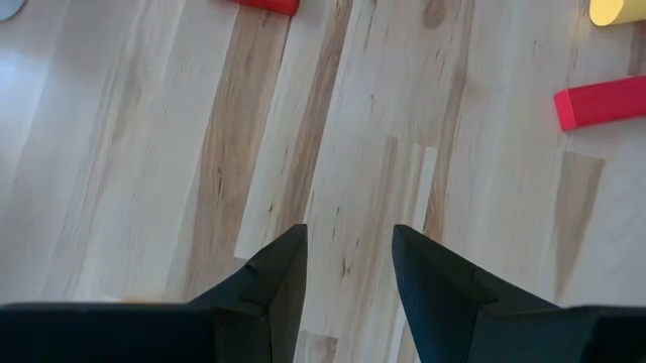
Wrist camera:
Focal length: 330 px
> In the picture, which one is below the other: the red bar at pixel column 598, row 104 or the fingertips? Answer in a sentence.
The fingertips appear below the red bar at pixel column 598, row 104 in the picture.
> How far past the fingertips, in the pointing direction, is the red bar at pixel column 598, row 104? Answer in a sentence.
The forward distance from the fingertips along the tool axis to the red bar at pixel column 598, row 104 is 5.7 inches.
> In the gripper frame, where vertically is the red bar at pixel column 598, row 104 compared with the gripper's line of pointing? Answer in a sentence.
The TCP, moving up or down in the tool frame to center on the red bar at pixel column 598, row 104, needs to go 1.2 inches up.
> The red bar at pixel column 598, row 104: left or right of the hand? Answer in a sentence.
Aligning the TCP with the red bar at pixel column 598, row 104 requires a shift to the right.
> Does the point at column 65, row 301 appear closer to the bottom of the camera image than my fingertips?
Yes.
